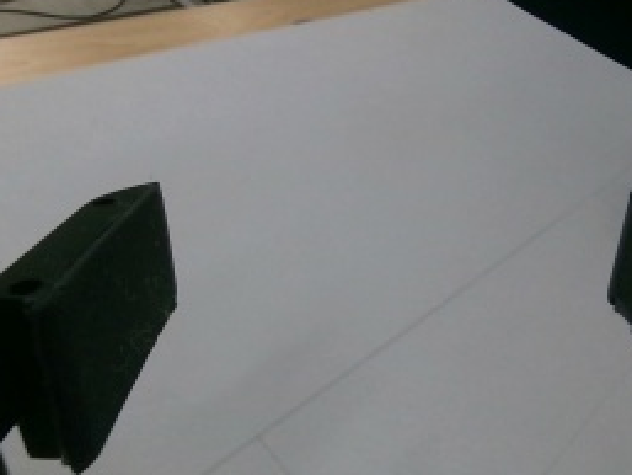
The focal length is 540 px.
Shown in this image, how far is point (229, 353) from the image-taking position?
0.25 m

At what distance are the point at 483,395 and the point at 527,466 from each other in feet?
0.12

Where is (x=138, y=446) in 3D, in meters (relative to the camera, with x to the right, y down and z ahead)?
(-0.071, 0.084, 0.217)

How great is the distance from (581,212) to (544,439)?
189mm

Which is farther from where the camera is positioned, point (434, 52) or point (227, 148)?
point (434, 52)

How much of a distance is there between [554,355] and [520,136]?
0.21 m

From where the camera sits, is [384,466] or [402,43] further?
[402,43]

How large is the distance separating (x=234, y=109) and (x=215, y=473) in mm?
260

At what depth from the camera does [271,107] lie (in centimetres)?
40.4

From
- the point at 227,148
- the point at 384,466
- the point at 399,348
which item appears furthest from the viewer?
the point at 227,148

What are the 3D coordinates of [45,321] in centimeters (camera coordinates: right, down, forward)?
(-3.2, 1.0, 6.7)

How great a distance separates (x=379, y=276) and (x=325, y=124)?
0.15m

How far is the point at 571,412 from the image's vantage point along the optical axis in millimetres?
251

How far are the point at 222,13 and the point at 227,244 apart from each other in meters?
0.34

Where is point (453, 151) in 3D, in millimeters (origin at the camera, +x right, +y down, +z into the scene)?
(104, -64, 396)

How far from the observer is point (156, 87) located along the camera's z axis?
40.0 centimetres

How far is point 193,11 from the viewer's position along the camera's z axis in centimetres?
54.8

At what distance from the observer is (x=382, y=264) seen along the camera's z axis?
0.30m

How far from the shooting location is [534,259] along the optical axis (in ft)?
1.06

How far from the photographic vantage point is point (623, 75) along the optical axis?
554 mm

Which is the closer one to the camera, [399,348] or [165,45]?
[399,348]

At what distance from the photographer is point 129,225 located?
0.279 feet

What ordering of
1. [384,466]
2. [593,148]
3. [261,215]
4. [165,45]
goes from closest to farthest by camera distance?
[384,466] < [261,215] < [593,148] < [165,45]
